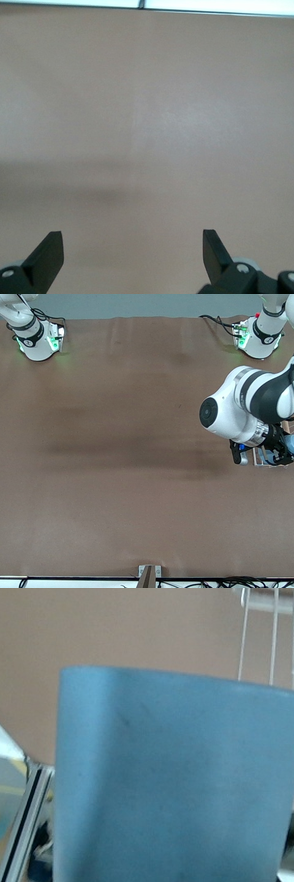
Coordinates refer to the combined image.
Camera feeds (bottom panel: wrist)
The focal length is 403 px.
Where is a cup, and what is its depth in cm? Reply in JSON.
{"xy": [179, 849], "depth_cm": 11.4}
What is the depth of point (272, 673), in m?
0.47
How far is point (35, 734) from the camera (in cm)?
76.5
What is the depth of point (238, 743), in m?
0.11
